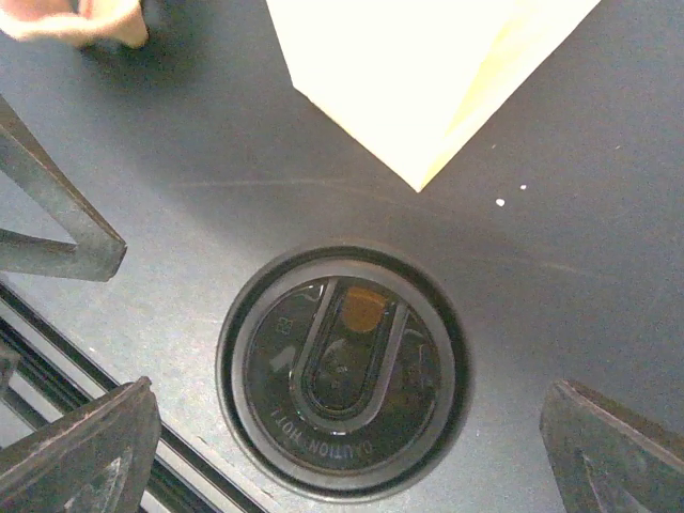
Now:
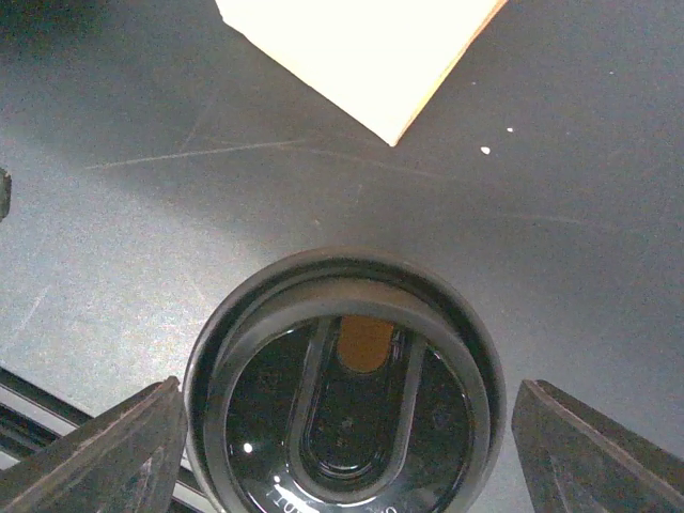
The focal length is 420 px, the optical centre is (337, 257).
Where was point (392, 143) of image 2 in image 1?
[418, 190]
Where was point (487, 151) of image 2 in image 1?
[501, 203]
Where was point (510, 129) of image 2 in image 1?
[523, 187]
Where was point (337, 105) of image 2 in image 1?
[375, 154]
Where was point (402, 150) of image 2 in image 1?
[426, 195]
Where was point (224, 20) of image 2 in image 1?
[293, 85]
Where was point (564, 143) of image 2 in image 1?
[572, 202]
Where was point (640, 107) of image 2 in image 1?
[644, 178]
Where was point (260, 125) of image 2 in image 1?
[310, 165]
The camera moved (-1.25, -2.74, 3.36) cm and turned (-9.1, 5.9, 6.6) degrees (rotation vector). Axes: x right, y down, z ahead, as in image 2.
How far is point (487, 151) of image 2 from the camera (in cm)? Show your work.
Same point in image 1: (501, 203)
Lens distortion: small
Without the rotation = (501, 203) rotated by (9.1, -5.9, -6.6) degrees = (447, 120)
Shift in x = 447 − 487 = -40 px
Pixels from centre = 447 − 337 = 110 px
Depth = (focal length × move right − pixels from centre × move ahead) ÷ shift = (420 × (-1.25) − 110 × 3.36) ÷ (-40) = (-525 − 369.6) ÷ (-40) = -894.6 ÷ (-40) = 22.4 cm
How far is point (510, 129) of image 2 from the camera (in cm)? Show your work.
Same point in image 1: (523, 187)
Lens distortion: small
Without the rotation = (523, 187) rotated by (9.1, -5.9, -6.6) degrees = (467, 101)
Shift in x = 467 − 510 = -43 px
Pixels from centre = 467 − 337 = 130 px
Depth = (focal length × move right − pixels from centre × move ahead) ÷ shift = (420 × (-1.25) − 130 × 3.36) ÷ (-43) = (-525 − 436.8) ÷ (-43) = -961.8 ÷ (-43) = 22.4 cm
